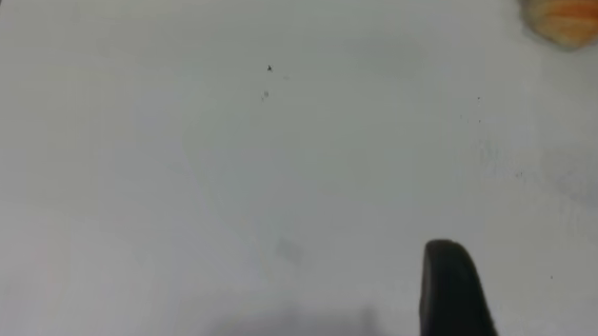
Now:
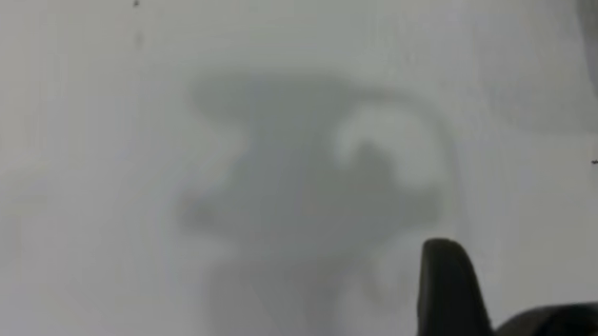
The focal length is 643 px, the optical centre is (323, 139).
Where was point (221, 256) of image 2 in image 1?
[291, 292]
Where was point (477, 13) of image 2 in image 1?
[553, 122]
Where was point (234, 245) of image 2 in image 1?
[305, 285]
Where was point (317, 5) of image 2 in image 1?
[415, 93]
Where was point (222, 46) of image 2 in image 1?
[330, 112]
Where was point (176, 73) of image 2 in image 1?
[287, 126]
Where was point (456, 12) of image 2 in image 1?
[535, 118]
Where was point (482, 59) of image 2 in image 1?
[555, 161]
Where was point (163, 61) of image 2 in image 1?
[279, 115]
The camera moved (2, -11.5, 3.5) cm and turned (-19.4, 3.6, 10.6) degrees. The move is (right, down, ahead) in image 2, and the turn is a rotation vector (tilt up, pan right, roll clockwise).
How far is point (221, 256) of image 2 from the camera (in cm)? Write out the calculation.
Same point in image 1: (291, 292)
Lens distortion: small
Corrected for the turn = (291, 292) rotated by (19.4, -3.6, -10.6) degrees = (260, 80)
Disparity in y = 80 - 256 = -176 px
Pixels from centre = 80 - 139 = -59 px
Depth = (focal length * move down - pixels from centre * move ahead) / disparity = (643 * (-11.5) - (-59) * 3.5) / (-176) = (-7394.5 - (-206.5)) / (-176) = -7188 / (-176) = 40.8 cm
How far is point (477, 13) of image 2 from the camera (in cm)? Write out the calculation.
Same point in image 1: (553, 122)
Lens distortion: small
Corrected for the turn = (553, 122) rotated by (19.4, -3.6, -10.6) degrees = (496, -145)
Disparity in y = -145 - 13 = -158 px
Pixels from centre = -145 - 139 = -284 px
Depth = (focal length * move down - pixels from centre * move ahead) / disparity = (643 * (-11.5) - (-284) * 3.5) / (-158) = (-7394.5 - (-994)) / (-158) = -6400.5 / (-158) = 40.5 cm
